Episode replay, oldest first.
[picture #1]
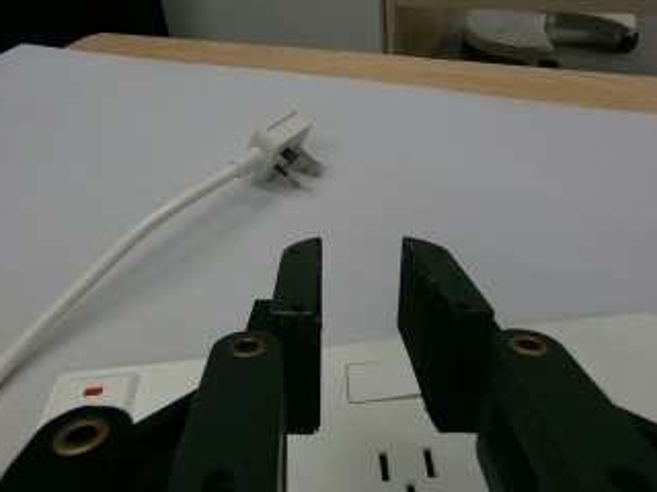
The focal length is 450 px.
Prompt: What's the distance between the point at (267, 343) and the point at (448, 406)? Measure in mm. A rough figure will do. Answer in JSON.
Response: {"estimate_mm": 36}

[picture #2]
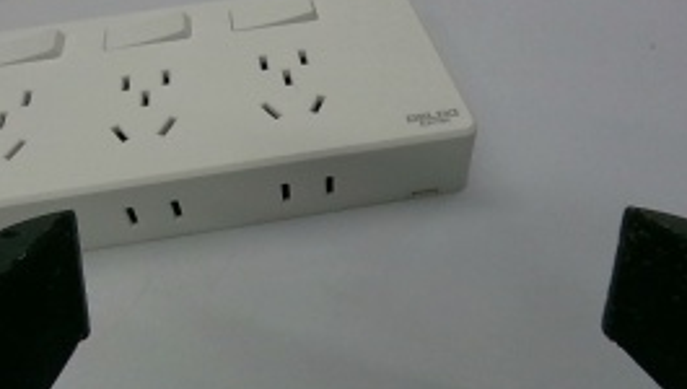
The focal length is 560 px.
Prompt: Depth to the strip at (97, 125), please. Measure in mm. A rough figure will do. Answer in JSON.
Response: {"estimate_mm": 159}

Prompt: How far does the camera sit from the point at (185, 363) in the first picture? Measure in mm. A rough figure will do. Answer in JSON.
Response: {"estimate_mm": 156}

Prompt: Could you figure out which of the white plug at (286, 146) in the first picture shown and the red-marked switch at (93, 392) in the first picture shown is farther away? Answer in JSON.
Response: {"estimate": "white plug"}

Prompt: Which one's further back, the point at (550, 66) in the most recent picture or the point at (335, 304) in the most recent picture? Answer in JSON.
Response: {"estimate": "point at (550, 66) in the most recent picture"}

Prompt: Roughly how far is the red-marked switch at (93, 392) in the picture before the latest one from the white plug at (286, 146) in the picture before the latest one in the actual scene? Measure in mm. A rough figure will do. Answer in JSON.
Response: {"estimate_mm": 154}

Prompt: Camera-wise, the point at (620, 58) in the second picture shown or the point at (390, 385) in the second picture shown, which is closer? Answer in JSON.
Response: {"estimate": "point at (390, 385) in the second picture shown"}

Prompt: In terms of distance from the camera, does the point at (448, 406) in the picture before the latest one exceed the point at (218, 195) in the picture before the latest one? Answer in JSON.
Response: {"estimate": false}

